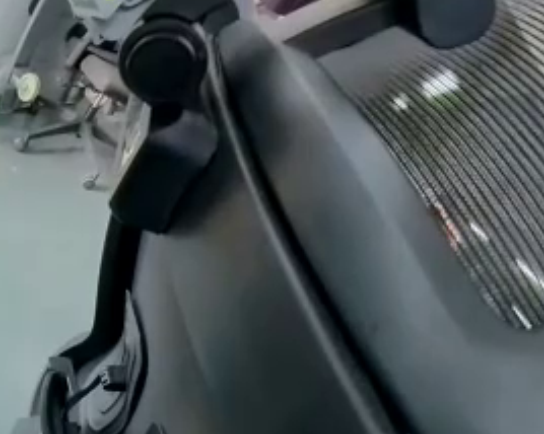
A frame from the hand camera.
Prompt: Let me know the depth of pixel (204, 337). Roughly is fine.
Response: 7 inches

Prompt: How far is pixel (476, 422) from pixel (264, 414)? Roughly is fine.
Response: 4 inches

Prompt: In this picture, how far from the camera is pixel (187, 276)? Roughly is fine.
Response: 8 inches

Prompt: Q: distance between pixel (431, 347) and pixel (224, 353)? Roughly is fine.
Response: 5 inches

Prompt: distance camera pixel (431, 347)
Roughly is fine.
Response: 4 inches

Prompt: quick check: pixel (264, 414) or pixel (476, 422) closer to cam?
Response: pixel (476, 422)

